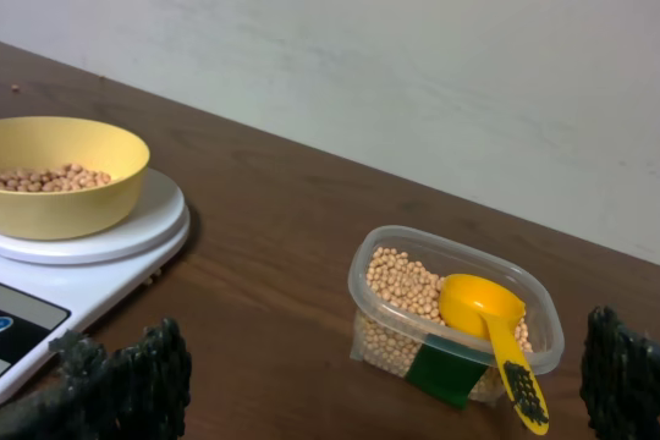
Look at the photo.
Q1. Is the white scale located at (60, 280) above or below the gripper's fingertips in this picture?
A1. above

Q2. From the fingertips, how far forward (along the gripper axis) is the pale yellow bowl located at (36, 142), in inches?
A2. approx. 9.2 inches

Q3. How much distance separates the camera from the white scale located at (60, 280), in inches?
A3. approx. 10.4 inches

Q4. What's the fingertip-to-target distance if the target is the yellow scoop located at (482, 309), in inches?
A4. approx. 8.3 inches

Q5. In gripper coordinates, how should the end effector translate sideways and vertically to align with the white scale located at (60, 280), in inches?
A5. 8.4 inches left / 3.0 inches down

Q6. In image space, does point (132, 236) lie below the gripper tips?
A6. no

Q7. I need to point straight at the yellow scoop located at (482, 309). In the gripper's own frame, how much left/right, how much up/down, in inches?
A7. 2.9 inches right / 4.3 inches down

